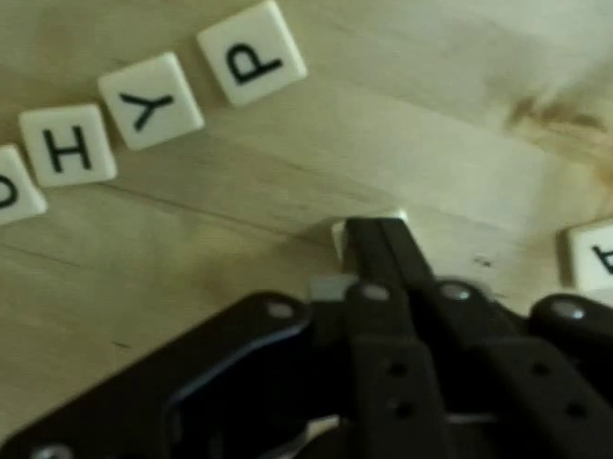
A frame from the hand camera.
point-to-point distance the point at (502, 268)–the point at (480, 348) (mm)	84
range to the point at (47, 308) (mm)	181
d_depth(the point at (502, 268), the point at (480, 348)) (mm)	79
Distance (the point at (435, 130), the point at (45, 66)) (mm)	92
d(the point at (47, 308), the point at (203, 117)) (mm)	70
